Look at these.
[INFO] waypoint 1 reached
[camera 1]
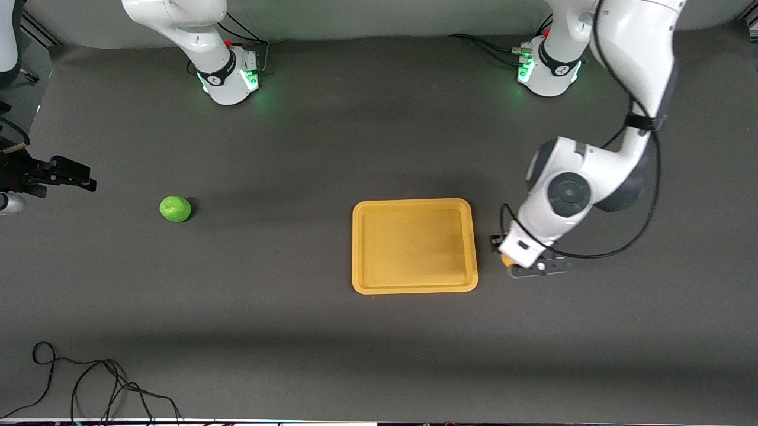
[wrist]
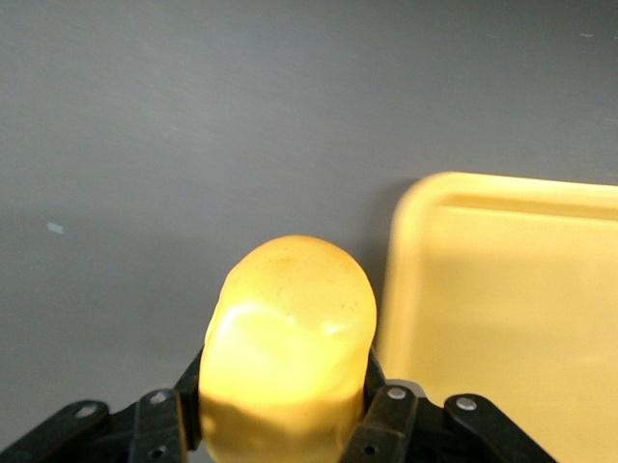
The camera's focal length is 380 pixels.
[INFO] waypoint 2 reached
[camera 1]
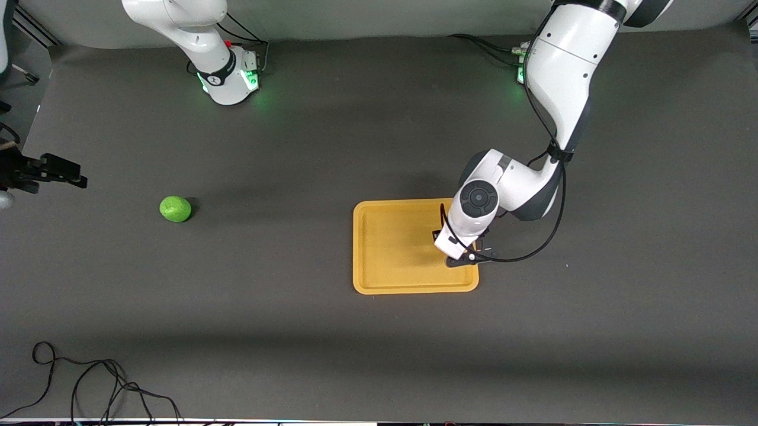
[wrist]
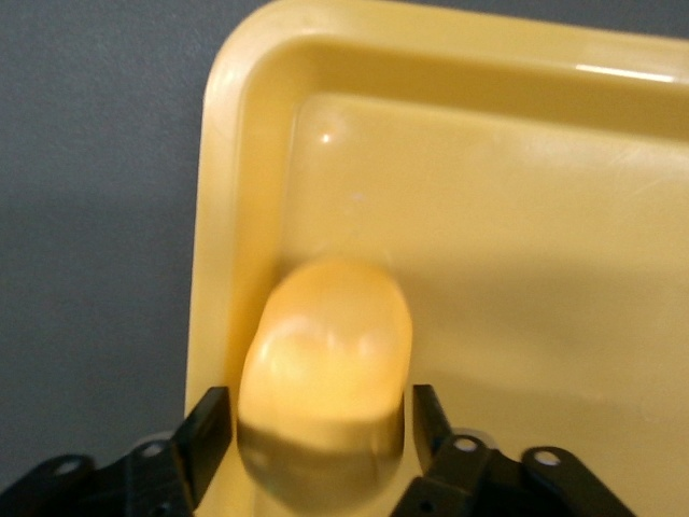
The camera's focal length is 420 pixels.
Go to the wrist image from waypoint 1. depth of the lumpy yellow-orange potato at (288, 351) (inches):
4.5
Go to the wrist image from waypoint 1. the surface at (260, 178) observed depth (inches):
10.6
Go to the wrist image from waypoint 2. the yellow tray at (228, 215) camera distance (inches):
5.5
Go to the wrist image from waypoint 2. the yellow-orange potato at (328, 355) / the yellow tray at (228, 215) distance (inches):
2.3
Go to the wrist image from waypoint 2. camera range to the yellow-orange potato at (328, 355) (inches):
4.8
